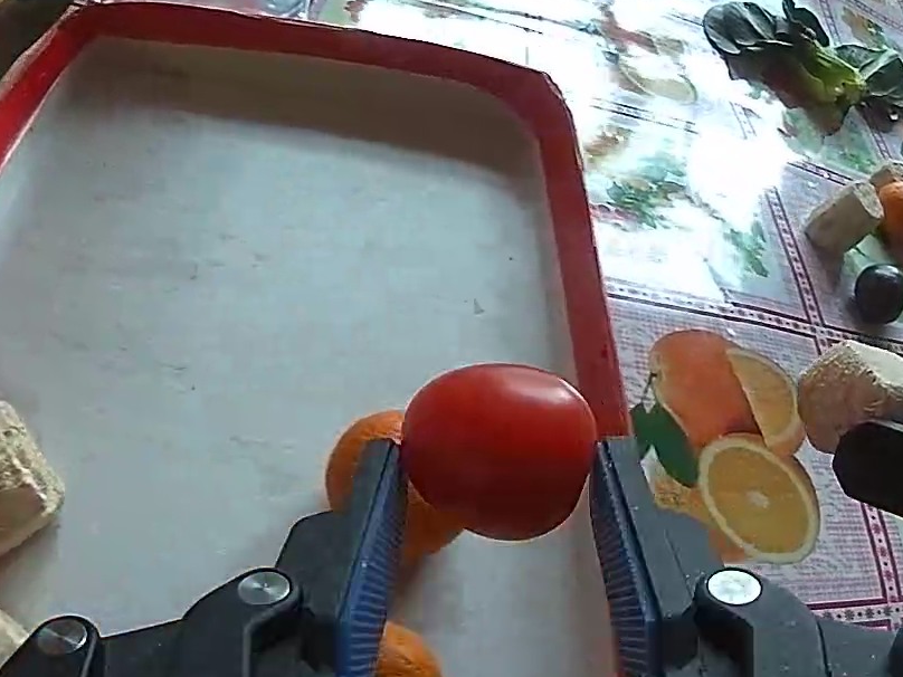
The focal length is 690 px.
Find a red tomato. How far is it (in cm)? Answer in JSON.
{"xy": [495, 441], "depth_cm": 10.7}
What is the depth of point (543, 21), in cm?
36.9
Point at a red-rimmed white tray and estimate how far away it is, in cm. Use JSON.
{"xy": [203, 239], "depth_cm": 21.0}
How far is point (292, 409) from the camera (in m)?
0.183
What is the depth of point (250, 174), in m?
0.234
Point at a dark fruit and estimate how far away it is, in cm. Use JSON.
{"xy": [880, 289], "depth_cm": 27.5}
